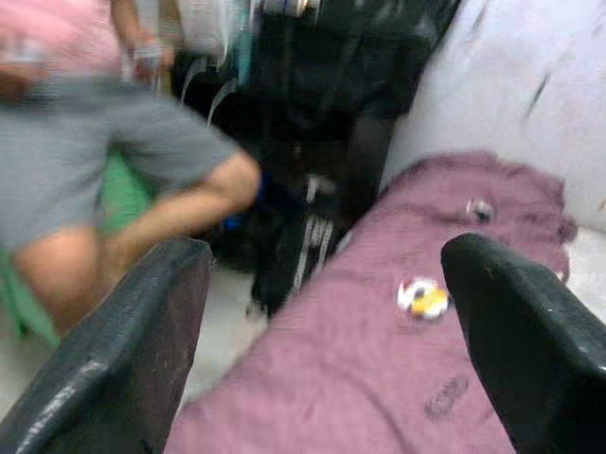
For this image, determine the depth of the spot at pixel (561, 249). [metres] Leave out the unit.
0.937
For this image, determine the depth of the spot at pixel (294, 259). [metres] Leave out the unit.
1.189
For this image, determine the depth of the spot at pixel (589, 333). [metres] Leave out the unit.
0.061
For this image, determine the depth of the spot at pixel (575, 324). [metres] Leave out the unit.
0.062
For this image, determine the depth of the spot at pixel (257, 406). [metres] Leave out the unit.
0.491
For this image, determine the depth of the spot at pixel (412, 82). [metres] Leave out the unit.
1.005
